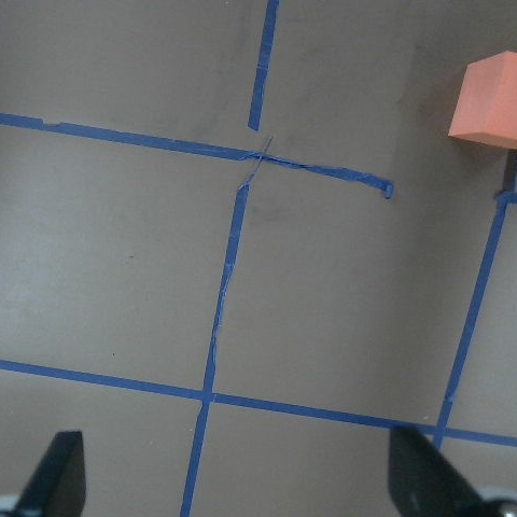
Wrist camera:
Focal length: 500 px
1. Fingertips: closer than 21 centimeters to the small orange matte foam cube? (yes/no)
No.
